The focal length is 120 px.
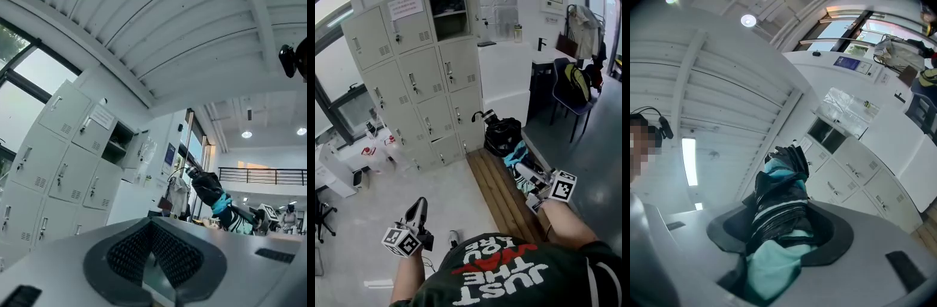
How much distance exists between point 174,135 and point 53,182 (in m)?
2.636

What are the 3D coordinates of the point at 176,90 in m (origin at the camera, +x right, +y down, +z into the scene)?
(0.405, -1.085, 1.894)

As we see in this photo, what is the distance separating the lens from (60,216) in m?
0.697

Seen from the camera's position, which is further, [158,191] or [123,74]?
[158,191]

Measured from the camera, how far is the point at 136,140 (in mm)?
1247

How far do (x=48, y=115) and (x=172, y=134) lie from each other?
2.483 meters

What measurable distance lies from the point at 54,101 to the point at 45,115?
0.130 m

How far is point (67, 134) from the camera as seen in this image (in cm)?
80.2

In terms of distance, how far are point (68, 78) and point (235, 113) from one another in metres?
5.739

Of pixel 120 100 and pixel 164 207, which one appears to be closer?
pixel 120 100

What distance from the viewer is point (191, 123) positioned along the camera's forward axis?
4.452 metres

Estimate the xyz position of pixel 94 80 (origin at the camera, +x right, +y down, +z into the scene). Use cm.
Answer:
(-80.5, -102.5, 139.5)

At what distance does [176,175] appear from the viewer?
3192mm

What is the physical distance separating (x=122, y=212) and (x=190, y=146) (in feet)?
13.023

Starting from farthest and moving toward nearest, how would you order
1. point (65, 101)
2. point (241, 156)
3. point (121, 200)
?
point (241, 156) > point (121, 200) > point (65, 101)

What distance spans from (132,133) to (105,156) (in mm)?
480

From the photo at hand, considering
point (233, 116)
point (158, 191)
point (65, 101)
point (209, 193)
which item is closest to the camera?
point (209, 193)

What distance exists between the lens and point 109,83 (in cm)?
157.8

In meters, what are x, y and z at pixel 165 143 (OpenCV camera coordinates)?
(0.278, -0.228, 2.615)

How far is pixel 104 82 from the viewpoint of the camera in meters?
1.518

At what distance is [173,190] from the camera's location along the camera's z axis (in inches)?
106.03

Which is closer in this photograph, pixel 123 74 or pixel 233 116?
pixel 123 74

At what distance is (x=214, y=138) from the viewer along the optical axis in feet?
20.014
